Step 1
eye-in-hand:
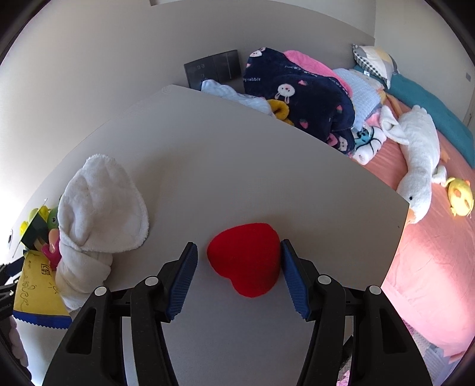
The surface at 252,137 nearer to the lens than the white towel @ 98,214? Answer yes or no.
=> no
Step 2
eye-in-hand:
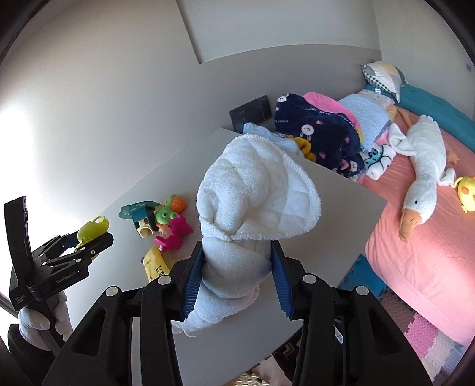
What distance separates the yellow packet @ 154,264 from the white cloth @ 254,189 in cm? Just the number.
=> 22.2
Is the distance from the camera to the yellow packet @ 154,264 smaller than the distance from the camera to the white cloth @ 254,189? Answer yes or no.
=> no
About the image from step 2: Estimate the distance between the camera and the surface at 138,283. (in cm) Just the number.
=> 24.7
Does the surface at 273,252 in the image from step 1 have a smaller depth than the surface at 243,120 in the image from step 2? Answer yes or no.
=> yes
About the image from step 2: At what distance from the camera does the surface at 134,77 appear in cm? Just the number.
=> 31.1
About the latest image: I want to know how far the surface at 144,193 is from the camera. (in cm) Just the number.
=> 41.3
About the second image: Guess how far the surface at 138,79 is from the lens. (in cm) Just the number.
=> 32.0
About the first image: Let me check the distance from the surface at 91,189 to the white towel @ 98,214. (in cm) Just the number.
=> 1.9
